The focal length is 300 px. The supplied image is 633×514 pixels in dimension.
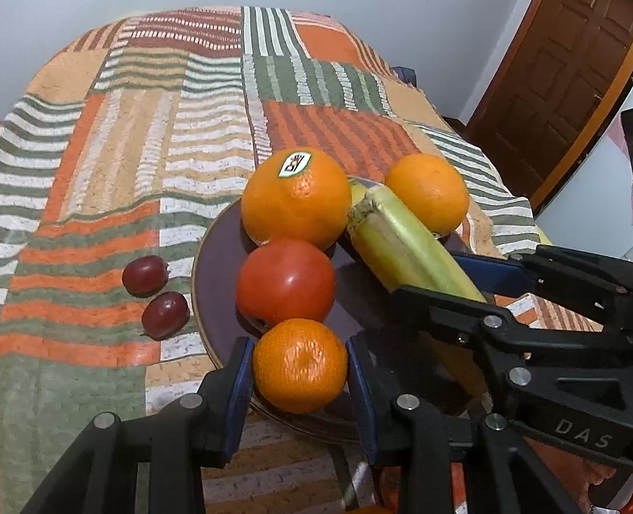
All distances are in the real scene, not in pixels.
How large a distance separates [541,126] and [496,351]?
80.22 inches

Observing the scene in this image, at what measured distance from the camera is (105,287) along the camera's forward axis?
5.79 inches

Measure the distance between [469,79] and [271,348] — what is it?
225.5 cm

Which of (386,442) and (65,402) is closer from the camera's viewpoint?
(386,442)

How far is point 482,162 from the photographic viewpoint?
38.1 centimetres

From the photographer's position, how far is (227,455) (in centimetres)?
6.2

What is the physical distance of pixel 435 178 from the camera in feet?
0.605

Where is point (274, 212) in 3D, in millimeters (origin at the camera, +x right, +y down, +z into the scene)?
(-21, -23, 150)

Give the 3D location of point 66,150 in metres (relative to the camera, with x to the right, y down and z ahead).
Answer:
(-0.236, -0.105, 0.197)

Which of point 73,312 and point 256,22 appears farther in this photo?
point 256,22

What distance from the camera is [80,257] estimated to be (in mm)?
152

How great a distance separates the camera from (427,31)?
1220 mm

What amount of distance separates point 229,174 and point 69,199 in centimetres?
13.7

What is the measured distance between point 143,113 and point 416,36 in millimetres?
1620

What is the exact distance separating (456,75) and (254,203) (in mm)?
2076

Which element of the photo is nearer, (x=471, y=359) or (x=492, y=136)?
(x=471, y=359)

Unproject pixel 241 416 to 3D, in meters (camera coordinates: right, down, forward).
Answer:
(-0.023, 0.049, 0.080)

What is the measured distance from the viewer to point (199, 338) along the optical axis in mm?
141

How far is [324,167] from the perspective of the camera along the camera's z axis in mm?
156

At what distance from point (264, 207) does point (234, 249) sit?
0.122 ft

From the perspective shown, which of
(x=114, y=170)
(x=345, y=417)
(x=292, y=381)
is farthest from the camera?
(x=114, y=170)

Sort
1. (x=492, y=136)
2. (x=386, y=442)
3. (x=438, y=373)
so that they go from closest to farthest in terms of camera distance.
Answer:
(x=386, y=442), (x=438, y=373), (x=492, y=136)

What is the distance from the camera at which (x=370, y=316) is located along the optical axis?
0.169 m
